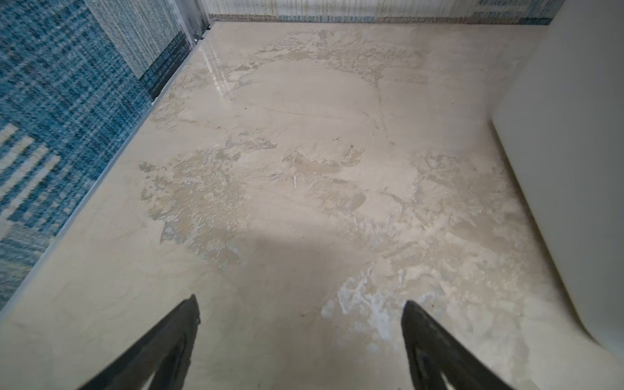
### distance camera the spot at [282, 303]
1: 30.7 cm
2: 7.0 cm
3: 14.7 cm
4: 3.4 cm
3: 14.7 cm

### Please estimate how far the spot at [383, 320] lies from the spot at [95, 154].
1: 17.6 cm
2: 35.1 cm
2: 35.1 cm

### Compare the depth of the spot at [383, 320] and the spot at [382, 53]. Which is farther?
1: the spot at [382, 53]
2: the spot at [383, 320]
1: the spot at [382, 53]

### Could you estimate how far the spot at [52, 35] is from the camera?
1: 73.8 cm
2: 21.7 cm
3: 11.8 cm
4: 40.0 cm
2: 21.7 cm

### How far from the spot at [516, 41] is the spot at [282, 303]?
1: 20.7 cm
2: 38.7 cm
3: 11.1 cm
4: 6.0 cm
2: 38.7 cm

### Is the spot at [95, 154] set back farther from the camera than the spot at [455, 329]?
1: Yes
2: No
1: Yes

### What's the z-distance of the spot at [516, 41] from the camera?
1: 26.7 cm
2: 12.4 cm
1: 26.7 cm

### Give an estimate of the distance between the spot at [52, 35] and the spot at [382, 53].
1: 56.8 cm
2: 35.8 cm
2: 35.8 cm

